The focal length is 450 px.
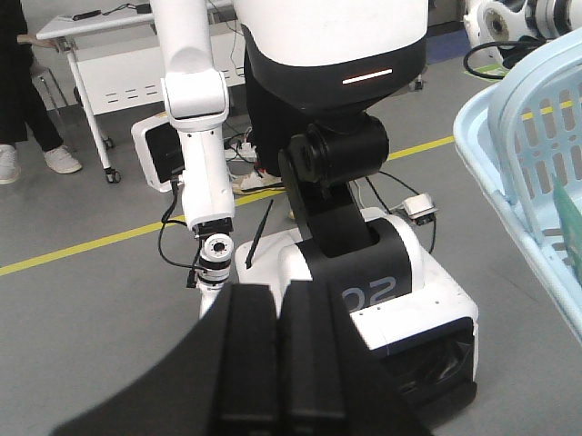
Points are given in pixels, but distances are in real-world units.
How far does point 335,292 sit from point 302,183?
2.905 ft

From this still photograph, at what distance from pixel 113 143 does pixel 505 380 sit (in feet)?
8.178

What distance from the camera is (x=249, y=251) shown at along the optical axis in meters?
1.114

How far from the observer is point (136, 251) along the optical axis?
5.906 ft

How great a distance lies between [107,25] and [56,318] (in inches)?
48.42

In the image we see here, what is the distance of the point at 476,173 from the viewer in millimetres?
341

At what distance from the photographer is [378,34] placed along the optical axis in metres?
0.626

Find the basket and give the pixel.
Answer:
[523, 155]

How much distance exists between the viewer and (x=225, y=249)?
0.797 meters

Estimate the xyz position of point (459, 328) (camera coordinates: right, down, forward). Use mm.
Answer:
(377, 273, 940)

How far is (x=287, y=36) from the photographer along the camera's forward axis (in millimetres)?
621

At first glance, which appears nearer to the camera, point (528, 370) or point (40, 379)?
point (528, 370)

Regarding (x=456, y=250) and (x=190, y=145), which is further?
(x=456, y=250)

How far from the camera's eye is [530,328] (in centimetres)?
123.4

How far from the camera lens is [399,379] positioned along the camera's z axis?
910mm

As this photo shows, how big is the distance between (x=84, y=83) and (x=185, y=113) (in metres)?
1.754

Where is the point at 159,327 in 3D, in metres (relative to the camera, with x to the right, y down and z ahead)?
(-0.380, 0.411, 1.426)

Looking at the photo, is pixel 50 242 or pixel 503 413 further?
pixel 50 242
